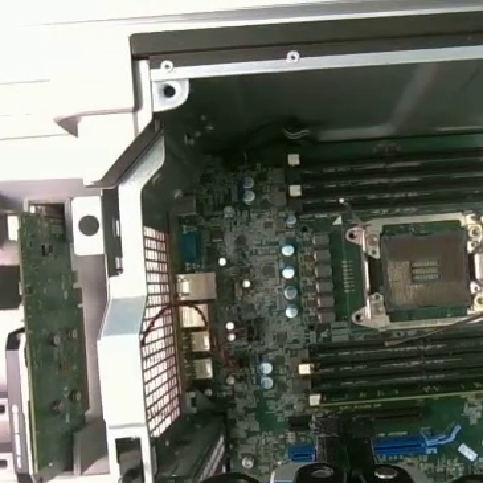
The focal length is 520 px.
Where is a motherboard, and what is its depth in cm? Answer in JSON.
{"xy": [430, 286], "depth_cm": 35.2}
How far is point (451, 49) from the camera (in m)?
0.206
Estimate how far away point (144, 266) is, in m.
0.219
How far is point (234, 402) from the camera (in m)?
0.353
